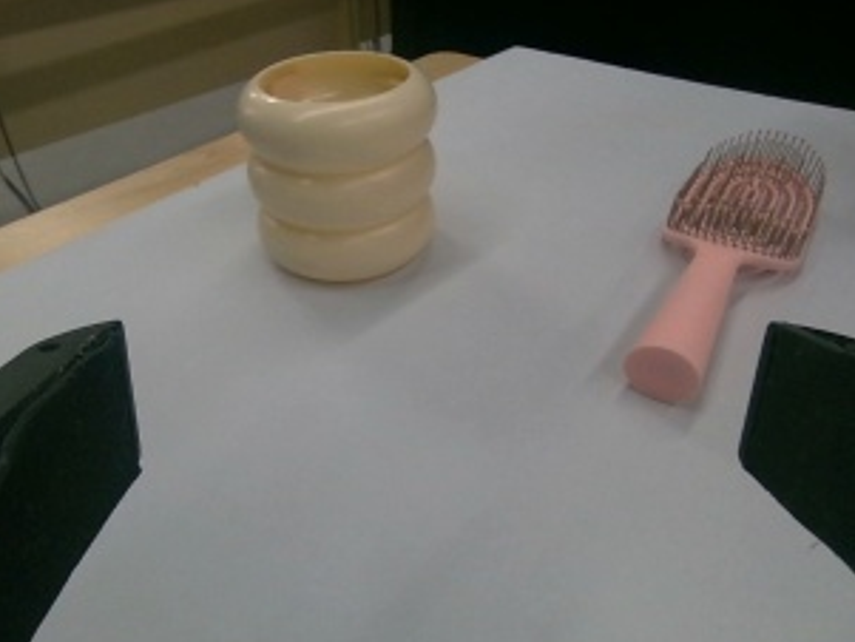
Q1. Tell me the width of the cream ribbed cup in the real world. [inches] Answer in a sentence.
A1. I'd say 3.8 inches.

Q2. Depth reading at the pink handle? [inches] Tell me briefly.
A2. Looks like 9.9 inches.

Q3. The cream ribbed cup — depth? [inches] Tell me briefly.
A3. Looks like 11.2 inches.

